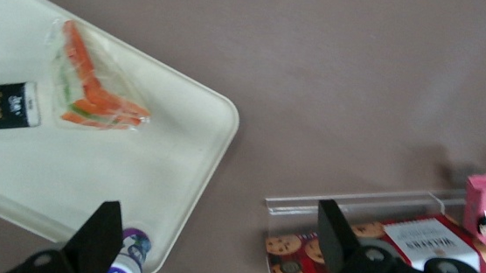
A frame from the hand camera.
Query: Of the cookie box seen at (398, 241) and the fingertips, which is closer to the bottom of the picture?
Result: the cookie box seen at (398, 241)
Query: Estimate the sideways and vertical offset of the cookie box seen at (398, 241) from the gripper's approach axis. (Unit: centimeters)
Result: 18.6 cm to the right, then 15.3 cm down
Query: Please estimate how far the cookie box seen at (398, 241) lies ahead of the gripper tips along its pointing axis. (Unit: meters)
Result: 0.213 m
